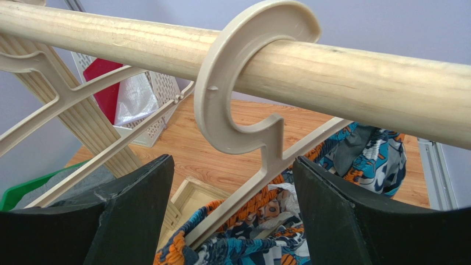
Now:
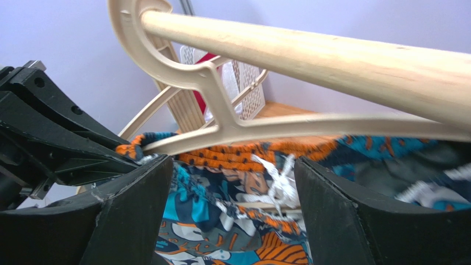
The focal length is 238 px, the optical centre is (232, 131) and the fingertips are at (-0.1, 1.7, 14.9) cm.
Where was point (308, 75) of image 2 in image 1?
[236, 85]
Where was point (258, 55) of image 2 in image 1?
[173, 64]
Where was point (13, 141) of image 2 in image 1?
out of view
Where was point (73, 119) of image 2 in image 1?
out of view
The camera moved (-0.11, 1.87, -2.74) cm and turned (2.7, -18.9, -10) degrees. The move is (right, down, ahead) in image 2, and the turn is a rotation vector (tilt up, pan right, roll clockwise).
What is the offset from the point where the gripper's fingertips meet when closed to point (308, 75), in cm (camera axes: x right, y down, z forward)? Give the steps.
Same point in image 1: (236, 85)
Lens distortion: small
Without the rotation = (236, 85) rotated by (-2.7, 18.9, 10) degrees = (325, 102)
Shift in y = 102 − 75 = 27 px
Pixels from centre = 102 − 131 = -29 px
Depth = (focal length × move down − pixels from centre × move ahead) ÷ shift = (238 × 1.87 − (-29) × (-2.74)) ÷ 27 = (445.06 − 79.46) ÷ 27 = 365.6 ÷ 27 = 13.5 cm
Right of the camera = (x − centre x) × depth ÷ focal length = (308 − 232) × 13.5 ÷ 238 = 4.3 cm
Down from the camera = (y − centre y) × depth ÷ focal length = (75 − 131) × 13.5 ÷ 238 = -3.2 cm
From the fingertips = (right, down, depth) − fingertips = (4.3, -3.2, 13.5) − (-0.1, 1.7, 14.9) = (4.4, -4.9, -1.4) cm
Between the fingers? no
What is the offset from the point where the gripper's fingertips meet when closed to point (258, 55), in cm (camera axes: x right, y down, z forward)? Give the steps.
Same point in image 1: (173, 64)
Lens distortion: small
Without the rotation = (173, 64) rotated by (-2.7, 18.9, 10) degrees = (264, 75)
Shift in y = 75 − 55 = 20 px
Pixels from centre = 75 − 131 = -56 px
Depth = (focal length × move down − pixels from centre × move ahead) ÷ shift = (238 × 1.87 − (-56) × (-2.74)) ÷ 20 = (445.06 − 153.44) ÷ 20 = 291.62 ÷ 20 = 14.6 cm
Right of the camera = (x − centre x) × depth ÷ focal length = (258 − 232) × 14.6 ÷ 238 = 1.6 cm
Down from the camera = (y − centre y) × depth ÷ focal length = (55 − 131) × 14.6 ÷ 238 = -4.7 cm
From the fingertips = (right, down, depth) − fingertips = (1.6, -4.7, 14.6) − (-0.1, 1.7, 14.9) = (1.7, -6.4, -0.3) cm
Between the fingers? no
